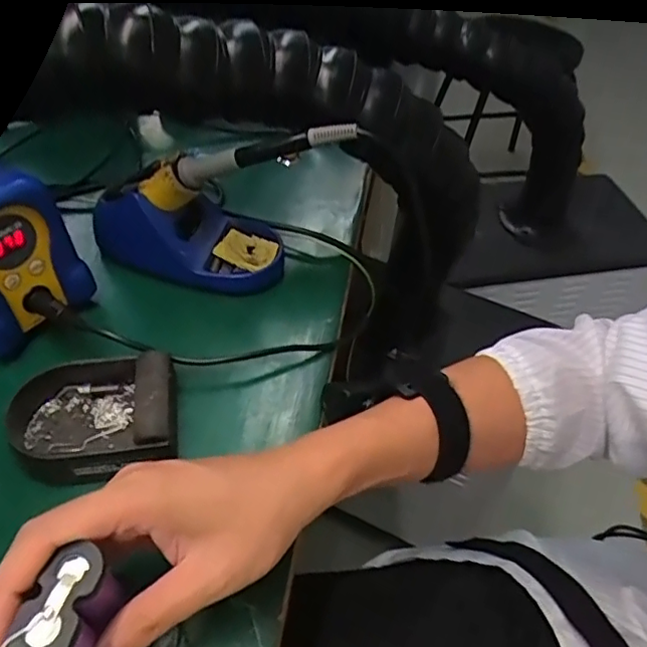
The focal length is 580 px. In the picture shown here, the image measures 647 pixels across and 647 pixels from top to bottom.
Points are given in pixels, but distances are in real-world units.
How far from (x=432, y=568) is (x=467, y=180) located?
1.252 feet

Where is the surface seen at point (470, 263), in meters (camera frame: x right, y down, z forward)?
(0.241, -0.098, 0.959)

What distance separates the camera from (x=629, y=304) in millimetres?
1129

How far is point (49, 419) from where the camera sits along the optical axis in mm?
391

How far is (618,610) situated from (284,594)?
0.256 metres

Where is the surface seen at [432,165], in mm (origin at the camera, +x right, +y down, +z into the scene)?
(108, -157, 581)

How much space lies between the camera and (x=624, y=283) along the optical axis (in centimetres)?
109.2

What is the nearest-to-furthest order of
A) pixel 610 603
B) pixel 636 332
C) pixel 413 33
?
1. pixel 636 332
2. pixel 610 603
3. pixel 413 33

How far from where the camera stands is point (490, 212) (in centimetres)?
113.9

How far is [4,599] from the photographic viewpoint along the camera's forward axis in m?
0.226

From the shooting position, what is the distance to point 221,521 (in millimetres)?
266

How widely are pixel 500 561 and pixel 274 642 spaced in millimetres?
235

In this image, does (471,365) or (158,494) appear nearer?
(158,494)

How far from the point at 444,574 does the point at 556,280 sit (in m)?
0.722

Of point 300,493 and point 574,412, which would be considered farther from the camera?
point 574,412

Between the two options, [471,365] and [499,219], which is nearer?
[471,365]

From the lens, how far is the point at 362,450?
30.6 centimetres

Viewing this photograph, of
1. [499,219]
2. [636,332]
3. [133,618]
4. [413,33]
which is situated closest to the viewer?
[133,618]

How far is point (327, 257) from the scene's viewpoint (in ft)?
1.743

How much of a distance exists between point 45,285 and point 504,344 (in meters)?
0.330

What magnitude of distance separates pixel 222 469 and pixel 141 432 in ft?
0.325

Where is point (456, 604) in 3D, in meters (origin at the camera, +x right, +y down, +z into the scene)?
(0.102, 0.216, 0.449)

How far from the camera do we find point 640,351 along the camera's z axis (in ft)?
1.083
